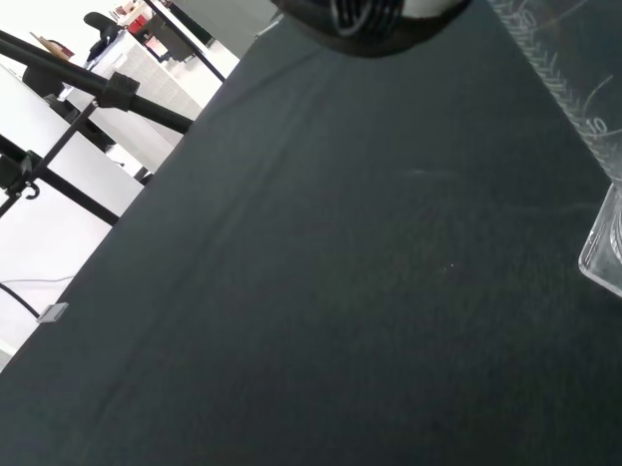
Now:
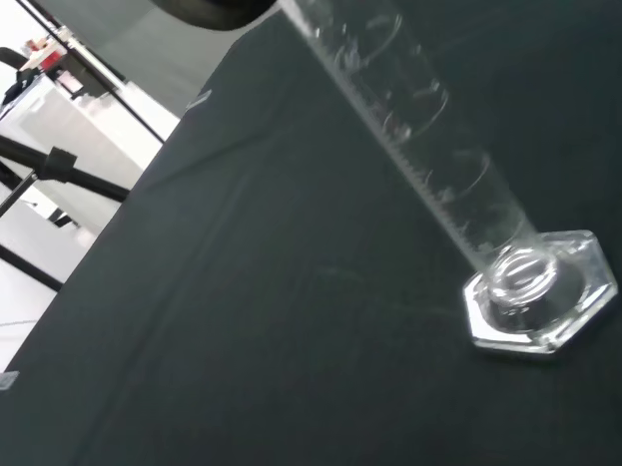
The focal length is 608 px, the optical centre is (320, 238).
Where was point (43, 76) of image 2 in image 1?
[126, 32]
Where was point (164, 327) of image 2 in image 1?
[214, 251]
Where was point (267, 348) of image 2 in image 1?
[328, 267]
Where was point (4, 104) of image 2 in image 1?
[89, 60]
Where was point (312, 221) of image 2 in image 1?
[391, 121]
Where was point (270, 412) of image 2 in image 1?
[328, 342]
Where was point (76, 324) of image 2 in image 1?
[127, 253]
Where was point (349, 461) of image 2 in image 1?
[435, 405]
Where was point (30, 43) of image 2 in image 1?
[119, 8]
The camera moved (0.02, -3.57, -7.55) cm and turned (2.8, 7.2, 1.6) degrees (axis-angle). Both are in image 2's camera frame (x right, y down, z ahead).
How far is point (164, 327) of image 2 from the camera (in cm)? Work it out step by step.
In image 1: (214, 251)
Lens distortion: small
Corrected for the turn = (214, 251) rotated by (-2.8, -7.2, -1.6) degrees = (134, 286)
Disparity in y = 286 − 327 = -41 px
Pixels from centre = 286 − 238 = 48 px
Depth = (focal length × move down − pixels from centre × move ahead) ÷ disparity = (608 × (-3.57) − 48 × (-7.55)) ÷ (-41) = (-2170.56 − (-362.4)) ÷ (-41) = -1808.16 ÷ (-41) = 44.1 cm
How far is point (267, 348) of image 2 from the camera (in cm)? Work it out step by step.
In image 1: (328, 267)
Lens distortion: small
Corrected for the turn = (328, 267) rotated by (-2.8, -7.2, -1.6) degrees = (252, 298)
Disparity in y = 298 − 348 = -50 px
Pixels from centre = 298 − 238 = 60 px
Depth = (focal length × move down − pixels from centre × move ahead) ÷ disparity = (608 × (-3.57) − 60 × (-7.55)) ÷ (-50) = (-2170.56 − (-453)) ÷ (-50) = -1717.56 ÷ (-50) = 34.4 cm
